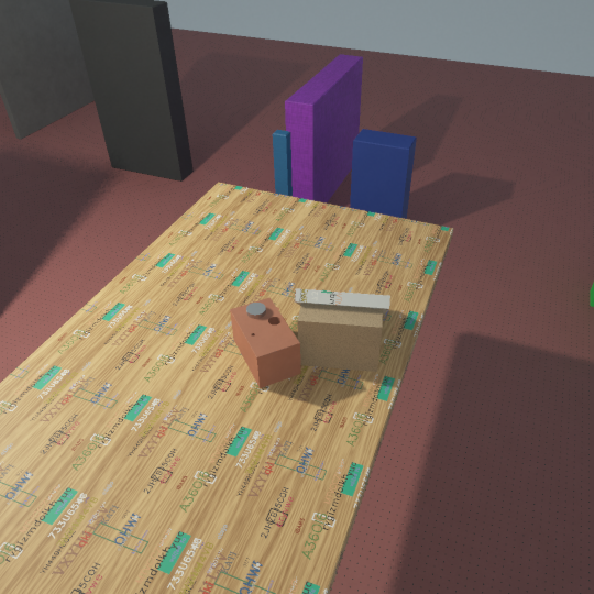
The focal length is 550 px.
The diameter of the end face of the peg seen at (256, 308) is 3.4 cm.
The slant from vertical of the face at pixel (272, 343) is 90 degrees.
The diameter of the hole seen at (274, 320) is 2.2 cm.
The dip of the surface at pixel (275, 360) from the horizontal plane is 90 degrees.
